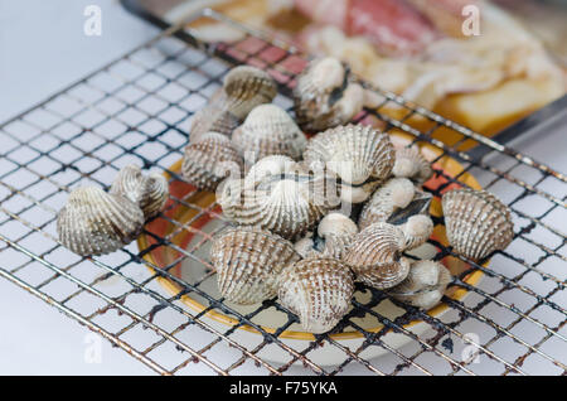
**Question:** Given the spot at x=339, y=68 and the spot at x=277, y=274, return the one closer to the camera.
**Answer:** spot at x=277, y=274

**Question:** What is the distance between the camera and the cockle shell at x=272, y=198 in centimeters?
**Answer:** 48.2

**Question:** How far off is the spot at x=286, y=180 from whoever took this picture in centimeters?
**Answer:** 48.5

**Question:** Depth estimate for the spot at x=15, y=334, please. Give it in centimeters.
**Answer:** 53.8

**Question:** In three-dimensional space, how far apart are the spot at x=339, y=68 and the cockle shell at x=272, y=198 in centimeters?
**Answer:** 10.0

